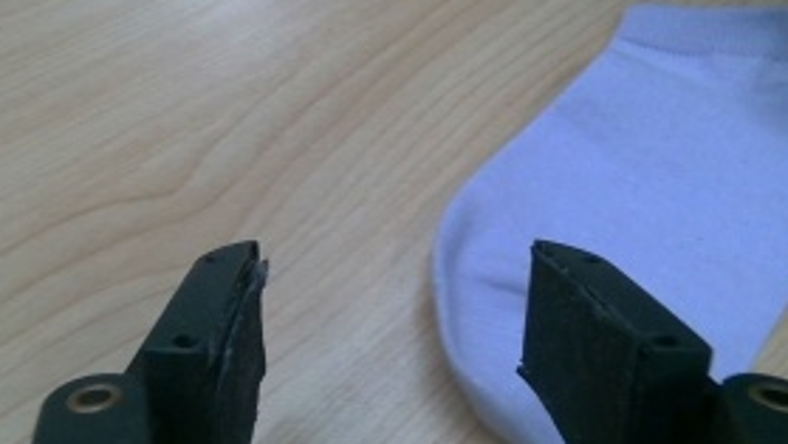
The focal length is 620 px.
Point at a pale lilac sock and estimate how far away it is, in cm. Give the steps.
Position in the image: (693, 168)
Endpoints: (539, 116), (781, 312)
Apparent span = sqrt((781 - 539)^2 + (312 - 116)^2) = 311 px
Real span ≈ 8.2 cm
Distance from the camera = focal length * real span / apparent span = 620 * 8.2 / 311 = 16.3 cm
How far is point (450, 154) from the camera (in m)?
0.182
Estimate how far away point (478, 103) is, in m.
0.192
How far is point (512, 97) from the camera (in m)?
0.193
